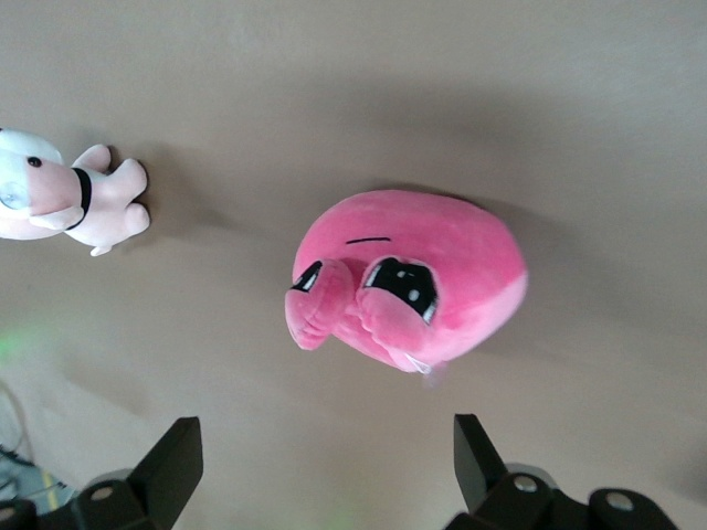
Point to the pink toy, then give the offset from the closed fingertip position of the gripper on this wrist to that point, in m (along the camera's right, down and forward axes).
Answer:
[415, 276], offset (0.046, -0.054, 0.091)

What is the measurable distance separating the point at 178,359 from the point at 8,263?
372 millimetres

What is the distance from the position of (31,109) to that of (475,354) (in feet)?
2.12

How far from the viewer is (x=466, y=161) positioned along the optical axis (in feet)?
1.23

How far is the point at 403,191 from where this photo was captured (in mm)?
393

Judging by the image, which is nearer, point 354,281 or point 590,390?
point 354,281

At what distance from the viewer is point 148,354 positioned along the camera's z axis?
0.66 meters

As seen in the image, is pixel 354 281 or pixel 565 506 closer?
pixel 565 506

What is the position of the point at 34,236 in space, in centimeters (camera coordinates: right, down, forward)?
(-33.3, -3.1, 43.9)

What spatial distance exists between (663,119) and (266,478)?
2.164ft

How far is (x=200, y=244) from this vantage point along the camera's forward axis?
53.2cm

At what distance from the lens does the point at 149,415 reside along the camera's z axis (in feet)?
2.35

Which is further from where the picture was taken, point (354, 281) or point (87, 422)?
point (87, 422)

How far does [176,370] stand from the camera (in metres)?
0.64

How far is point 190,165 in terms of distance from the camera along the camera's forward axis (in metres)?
0.49

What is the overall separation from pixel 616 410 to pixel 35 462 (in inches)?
46.39

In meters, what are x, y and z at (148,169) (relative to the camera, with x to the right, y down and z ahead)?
(-0.255, -0.120, 0.522)

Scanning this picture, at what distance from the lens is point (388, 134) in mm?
392
